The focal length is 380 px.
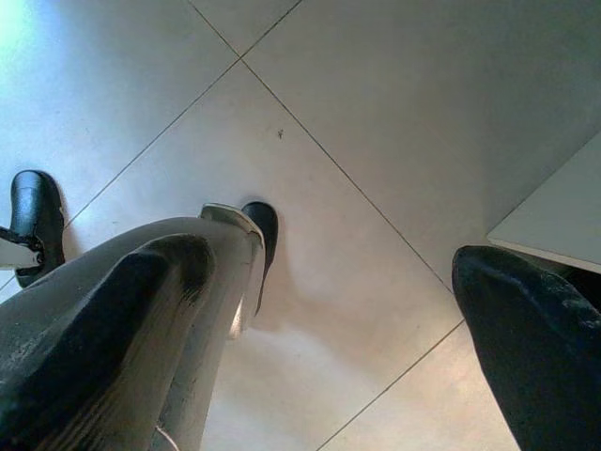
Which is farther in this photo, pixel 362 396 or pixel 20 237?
pixel 362 396

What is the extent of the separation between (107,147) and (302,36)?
357mm

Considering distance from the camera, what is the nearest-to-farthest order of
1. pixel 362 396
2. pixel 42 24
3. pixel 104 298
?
pixel 104 298 → pixel 42 24 → pixel 362 396

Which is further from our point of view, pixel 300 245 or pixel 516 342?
pixel 300 245

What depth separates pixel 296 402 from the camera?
0.696m

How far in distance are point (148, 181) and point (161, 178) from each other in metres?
0.021

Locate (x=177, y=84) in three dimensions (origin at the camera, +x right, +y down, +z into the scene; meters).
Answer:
(-0.190, -0.220, 0.598)

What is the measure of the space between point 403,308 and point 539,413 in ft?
2.089

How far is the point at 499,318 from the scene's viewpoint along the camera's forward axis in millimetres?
79

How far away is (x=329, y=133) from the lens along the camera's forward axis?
2.035 ft

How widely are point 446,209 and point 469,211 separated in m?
0.042

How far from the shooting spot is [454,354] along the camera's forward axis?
2.278ft

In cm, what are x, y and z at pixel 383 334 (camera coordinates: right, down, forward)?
(15.1, 19.8, 68.3)

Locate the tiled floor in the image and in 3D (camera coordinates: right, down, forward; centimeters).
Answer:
(376, 121), at (12.6, -16.8, 62.4)

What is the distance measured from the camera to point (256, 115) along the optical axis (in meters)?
0.611

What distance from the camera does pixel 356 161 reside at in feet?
2.067

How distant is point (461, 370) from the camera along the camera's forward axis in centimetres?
69.8

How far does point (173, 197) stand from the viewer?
627mm
